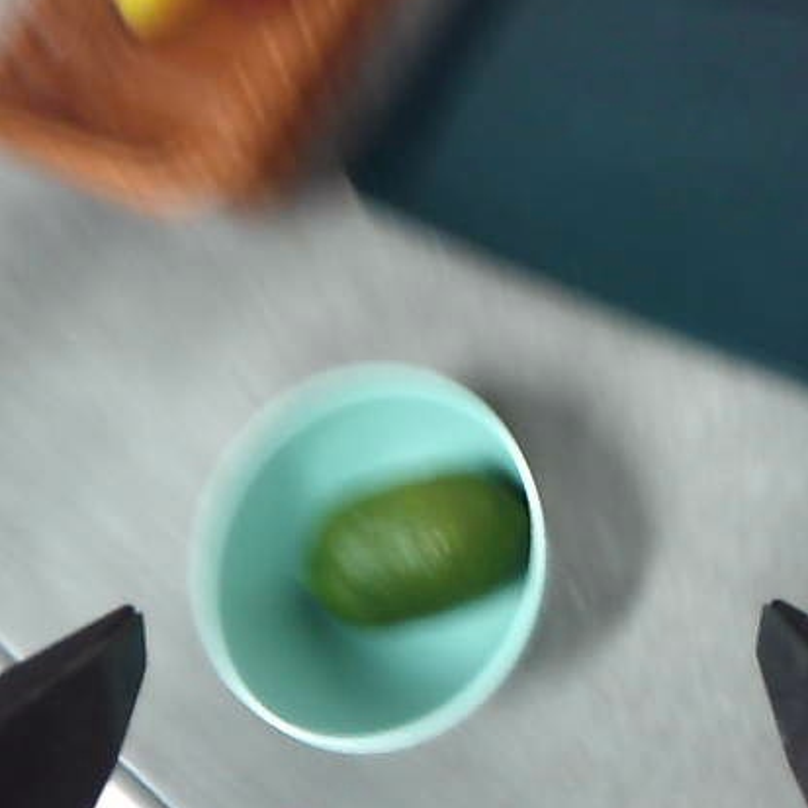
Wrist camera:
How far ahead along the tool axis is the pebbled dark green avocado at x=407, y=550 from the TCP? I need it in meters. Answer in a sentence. Along the gripper's pointing direction, the pebbled dark green avocado at x=407, y=550 lies ahead of the fingertips by 0.138 m.
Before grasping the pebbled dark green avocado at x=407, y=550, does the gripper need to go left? Yes
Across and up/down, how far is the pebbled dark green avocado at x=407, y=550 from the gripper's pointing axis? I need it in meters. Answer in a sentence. Aligning the claw with the pebbled dark green avocado at x=407, y=550 in gripper coordinates takes 0.014 m to the left and 0.066 m down.
